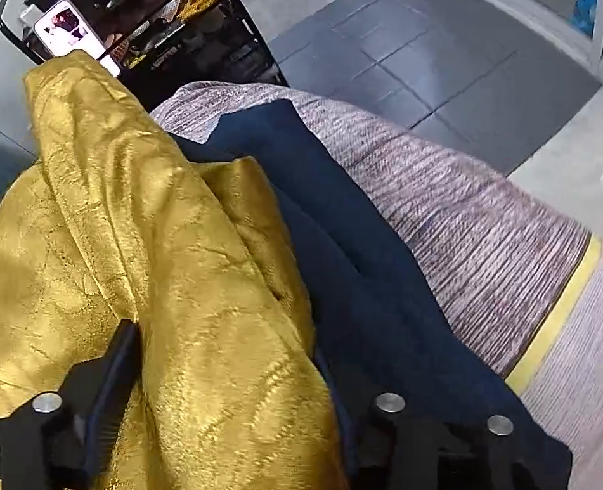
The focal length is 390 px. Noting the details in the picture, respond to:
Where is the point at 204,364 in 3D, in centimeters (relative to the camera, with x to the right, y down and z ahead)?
(-2.1, 2.7, 8.4)

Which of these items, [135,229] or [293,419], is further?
[135,229]

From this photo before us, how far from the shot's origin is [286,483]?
7.0cm

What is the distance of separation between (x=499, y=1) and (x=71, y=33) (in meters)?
1.46

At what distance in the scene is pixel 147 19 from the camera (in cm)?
50.4

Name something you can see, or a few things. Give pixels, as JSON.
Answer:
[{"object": "striped towel", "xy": [473, 222]}]

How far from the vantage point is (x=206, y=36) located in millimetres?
599

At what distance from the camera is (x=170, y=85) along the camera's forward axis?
2.076 feet

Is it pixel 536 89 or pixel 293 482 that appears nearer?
pixel 293 482

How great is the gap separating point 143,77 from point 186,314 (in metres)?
0.62

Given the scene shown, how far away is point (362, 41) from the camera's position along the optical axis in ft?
4.32

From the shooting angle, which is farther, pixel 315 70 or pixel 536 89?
pixel 315 70

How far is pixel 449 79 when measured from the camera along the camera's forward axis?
44.43 inches

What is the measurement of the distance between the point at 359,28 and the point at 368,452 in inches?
61.74

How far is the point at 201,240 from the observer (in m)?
0.10

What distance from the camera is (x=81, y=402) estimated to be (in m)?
0.07

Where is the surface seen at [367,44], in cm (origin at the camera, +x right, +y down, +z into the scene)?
(27.6, -73.2, 130.5)

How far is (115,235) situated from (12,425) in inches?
2.69
